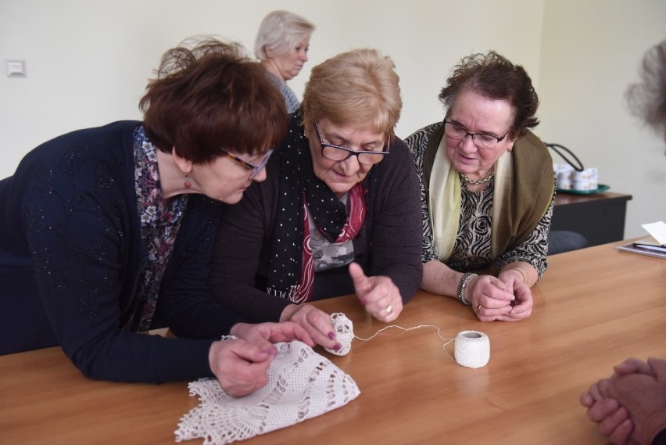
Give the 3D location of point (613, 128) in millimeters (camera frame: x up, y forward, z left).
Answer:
(715, 4422, -2137)

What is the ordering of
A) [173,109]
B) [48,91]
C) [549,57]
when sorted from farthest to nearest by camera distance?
[549,57]
[48,91]
[173,109]

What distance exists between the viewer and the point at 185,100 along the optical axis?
1113mm

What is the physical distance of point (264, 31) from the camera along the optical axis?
3.59m

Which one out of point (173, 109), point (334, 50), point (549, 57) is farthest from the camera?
point (549, 57)

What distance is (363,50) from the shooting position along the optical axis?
1437 millimetres

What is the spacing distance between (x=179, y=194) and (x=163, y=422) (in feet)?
1.73

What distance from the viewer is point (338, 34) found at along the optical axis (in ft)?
14.1

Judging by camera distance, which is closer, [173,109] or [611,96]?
[173,109]

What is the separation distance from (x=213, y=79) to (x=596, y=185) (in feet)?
10.5

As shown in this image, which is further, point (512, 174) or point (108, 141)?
point (512, 174)

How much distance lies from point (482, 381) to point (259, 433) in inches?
18.1

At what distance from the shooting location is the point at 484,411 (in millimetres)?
1031

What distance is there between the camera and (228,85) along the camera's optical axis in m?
1.13

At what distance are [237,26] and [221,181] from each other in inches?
117

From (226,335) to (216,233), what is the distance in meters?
0.31

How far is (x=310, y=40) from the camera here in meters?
4.19

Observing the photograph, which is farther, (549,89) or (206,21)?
(549,89)

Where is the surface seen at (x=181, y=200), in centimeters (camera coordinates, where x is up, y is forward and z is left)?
(5, 134, 35)

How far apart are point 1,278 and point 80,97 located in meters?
2.50

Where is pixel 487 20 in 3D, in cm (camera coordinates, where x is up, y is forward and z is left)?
(172, 495, -132)

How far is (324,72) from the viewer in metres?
1.42

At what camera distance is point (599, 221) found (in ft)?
11.7
